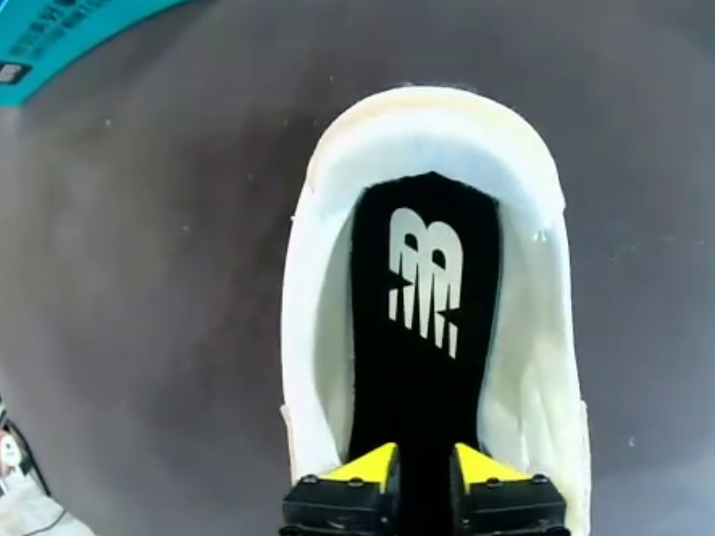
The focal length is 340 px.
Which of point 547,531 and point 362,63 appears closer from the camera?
point 547,531

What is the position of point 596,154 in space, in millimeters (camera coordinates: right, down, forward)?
(124, -68, 144)

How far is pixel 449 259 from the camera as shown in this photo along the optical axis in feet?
0.413

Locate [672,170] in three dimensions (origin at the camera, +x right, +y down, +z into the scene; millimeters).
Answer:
(182, -71, 134)

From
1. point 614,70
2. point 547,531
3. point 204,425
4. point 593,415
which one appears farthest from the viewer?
point 204,425

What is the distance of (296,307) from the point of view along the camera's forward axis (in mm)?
100

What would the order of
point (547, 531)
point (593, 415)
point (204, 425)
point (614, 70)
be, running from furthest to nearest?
point (204, 425) > point (593, 415) > point (614, 70) > point (547, 531)

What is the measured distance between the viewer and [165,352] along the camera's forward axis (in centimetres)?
20.7

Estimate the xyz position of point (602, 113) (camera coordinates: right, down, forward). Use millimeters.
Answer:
(128, -94, 140)

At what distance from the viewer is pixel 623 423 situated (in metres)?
0.160

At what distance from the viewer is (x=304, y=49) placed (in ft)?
0.536

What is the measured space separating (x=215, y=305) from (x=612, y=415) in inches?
10.43

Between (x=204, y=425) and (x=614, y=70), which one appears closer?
(x=614, y=70)

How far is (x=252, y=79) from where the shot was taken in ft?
0.559

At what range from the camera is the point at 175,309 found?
200mm

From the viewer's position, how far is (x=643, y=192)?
141 millimetres

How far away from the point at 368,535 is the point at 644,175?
21.6 centimetres

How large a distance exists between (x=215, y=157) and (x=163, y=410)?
185 millimetres

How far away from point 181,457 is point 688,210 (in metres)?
0.413

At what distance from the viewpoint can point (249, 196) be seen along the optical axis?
0.590ft

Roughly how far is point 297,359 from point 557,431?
8.2 centimetres

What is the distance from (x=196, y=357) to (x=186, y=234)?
0.256ft

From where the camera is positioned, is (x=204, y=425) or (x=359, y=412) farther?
(x=204, y=425)
